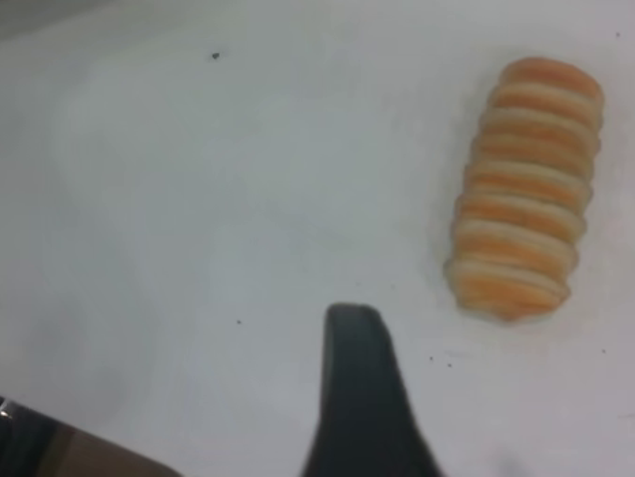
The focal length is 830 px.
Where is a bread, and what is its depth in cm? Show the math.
Location: (519, 210)
Endpoints: (497, 317), (555, 62)
Apparent span = sqrt((555 - 497)^2 + (317 - 62)^2) = 262 px
Real span ≈ 14.4 cm
Distance from the camera = focal length * real span / apparent span = 830 * 14.4 / 262 = 45.6 cm
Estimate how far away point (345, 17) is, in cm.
53.7
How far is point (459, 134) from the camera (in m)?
0.49
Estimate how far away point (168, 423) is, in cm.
46.7
